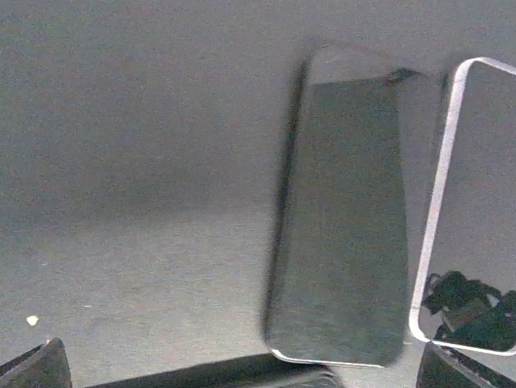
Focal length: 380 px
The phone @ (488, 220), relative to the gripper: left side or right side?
right

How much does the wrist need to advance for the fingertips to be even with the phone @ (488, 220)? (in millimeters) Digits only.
112

